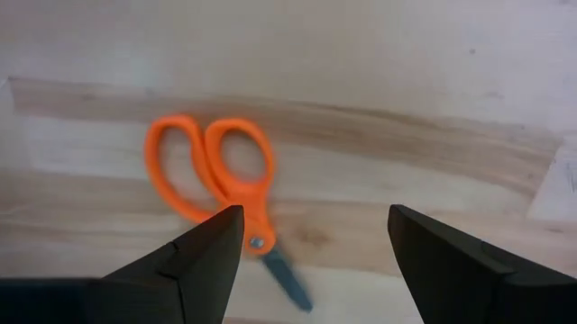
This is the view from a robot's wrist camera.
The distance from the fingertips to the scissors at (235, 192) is 4.6 centimeters.
